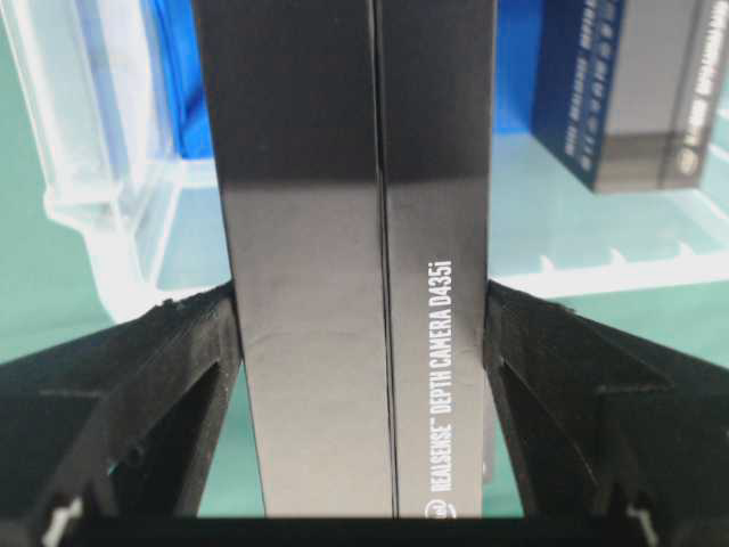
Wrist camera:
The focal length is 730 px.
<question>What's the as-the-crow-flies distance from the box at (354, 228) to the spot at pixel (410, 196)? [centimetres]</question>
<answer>1.3</answer>
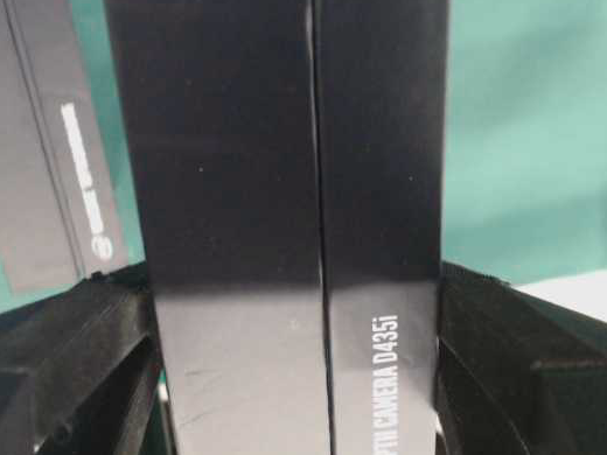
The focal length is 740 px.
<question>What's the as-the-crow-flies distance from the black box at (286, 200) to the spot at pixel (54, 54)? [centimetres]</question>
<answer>21.4</answer>
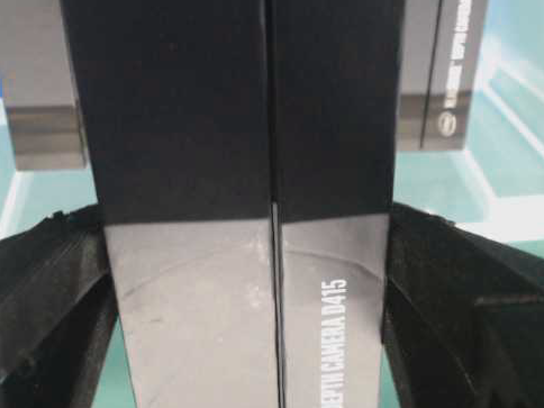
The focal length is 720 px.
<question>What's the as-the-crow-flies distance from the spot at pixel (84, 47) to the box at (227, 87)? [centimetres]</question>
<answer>2.3</answer>
